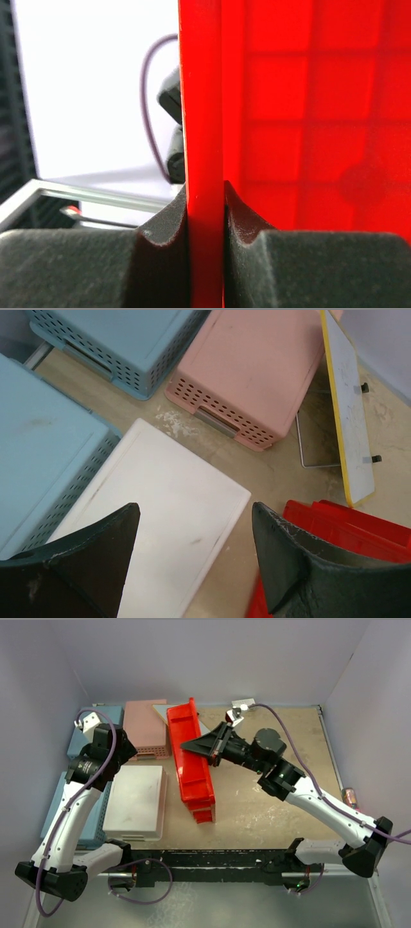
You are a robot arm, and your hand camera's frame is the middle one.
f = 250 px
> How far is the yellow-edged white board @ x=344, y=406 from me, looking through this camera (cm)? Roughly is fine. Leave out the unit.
36
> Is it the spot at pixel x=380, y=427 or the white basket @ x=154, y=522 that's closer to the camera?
white basket @ x=154, y=522
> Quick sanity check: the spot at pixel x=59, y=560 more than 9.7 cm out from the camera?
no
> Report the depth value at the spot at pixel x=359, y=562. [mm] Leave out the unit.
63
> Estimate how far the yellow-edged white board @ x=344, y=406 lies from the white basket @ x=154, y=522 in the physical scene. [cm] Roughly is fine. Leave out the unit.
31
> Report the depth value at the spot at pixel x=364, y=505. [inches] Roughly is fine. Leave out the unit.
20
